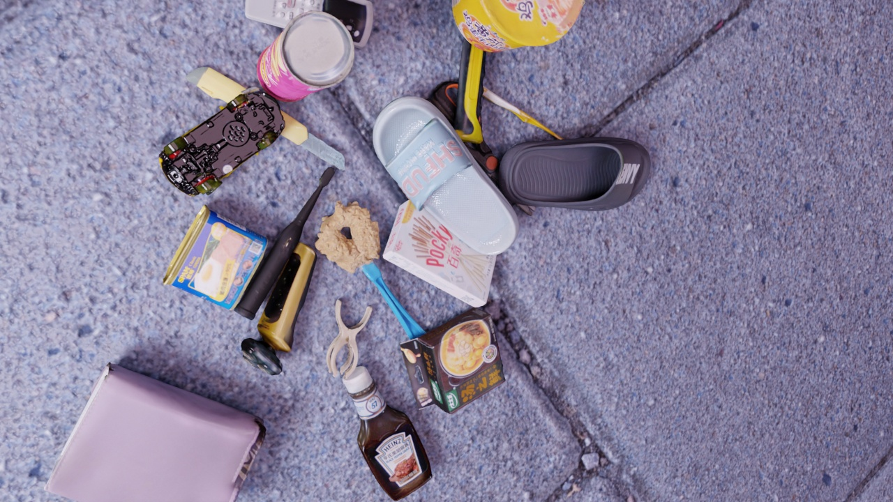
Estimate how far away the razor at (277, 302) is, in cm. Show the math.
Edges: (306, 245), (256, 368)
True span parallel to the image plane ≈ 16.6 cm
Apparent span = sqrt((306 - 256)^2 + (368 - 245)^2) = 133 px
Focal length ≈ 640 px
Depth = focal length * true span / apparent span = 640 * 16.6 / 133 = 79.9 cm
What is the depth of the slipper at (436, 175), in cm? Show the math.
Edges: (387, 105), (498, 253)
True span parallel to the image plane ≈ 23.7 cm
Apparent span = sqrt((498 - 387)^2 + (253 - 105)^2) = 185 px
Depth = focal length * true span / apparent span = 640 * 23.7 / 185 = 82.0 cm
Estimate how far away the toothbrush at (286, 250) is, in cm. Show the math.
Edges: (334, 168), (242, 315)
True span parallel to the image plane ≈ 21.4 cm
Apparent span = sqrt((334 - 242)^2 + (315 - 168)^2) = 173 px
Depth = focal length * true span / apparent span = 640 * 21.4 / 173 = 79.2 cm
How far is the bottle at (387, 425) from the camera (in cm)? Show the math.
Edges: (353, 370), (413, 491)
True span parallel to the image plane ≈ 18.6 cm
Apparent span = sqrt((413 - 353)^2 + (491 - 370)^2) = 135 px
Depth = focal length * true span / apparent span = 640 * 18.6 / 135 = 88.2 cm
